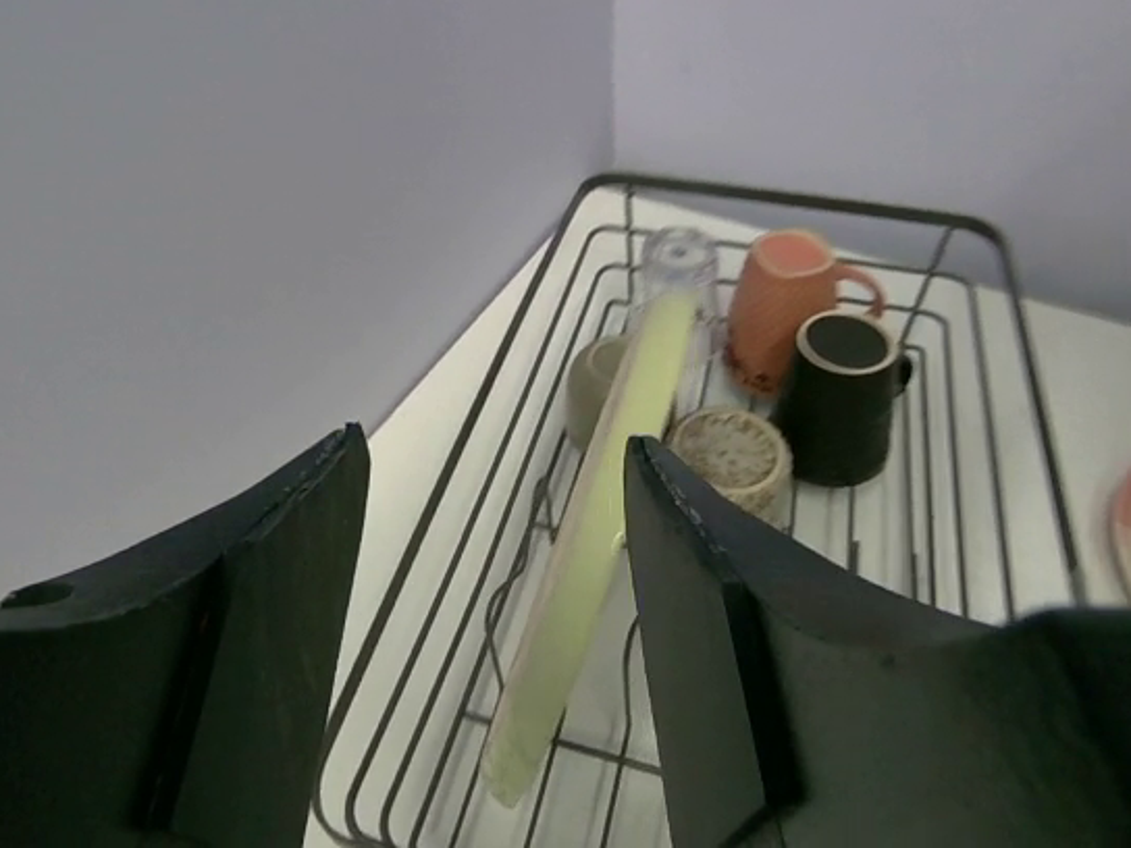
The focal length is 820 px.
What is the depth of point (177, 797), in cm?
7.3
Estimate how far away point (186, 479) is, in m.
0.391
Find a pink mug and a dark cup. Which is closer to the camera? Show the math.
Pink mug: pixel (793, 275), depth ≈ 45.2 cm
Dark cup: pixel (849, 375), depth ≈ 40.8 cm
Depths: 40.8 < 45.2
Closer to the camera: dark cup
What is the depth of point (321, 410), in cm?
47.4
